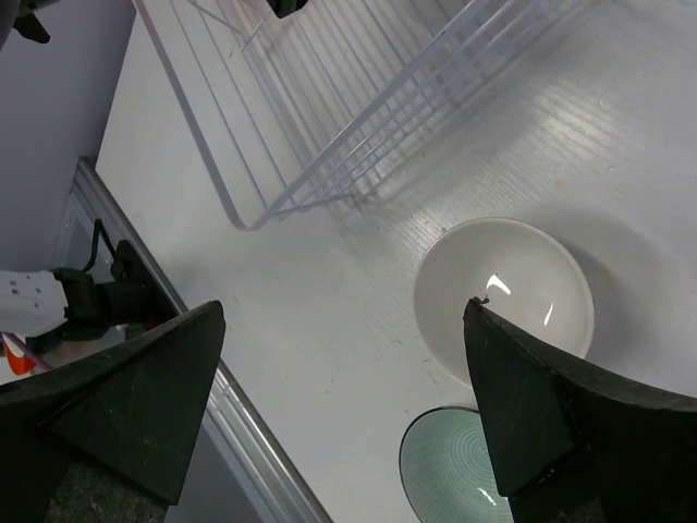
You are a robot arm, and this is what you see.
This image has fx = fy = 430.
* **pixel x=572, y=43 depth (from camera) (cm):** 28.3
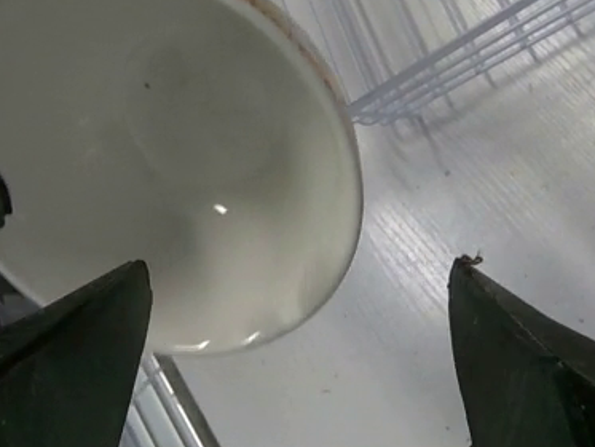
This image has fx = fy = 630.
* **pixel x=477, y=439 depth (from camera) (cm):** 12.2
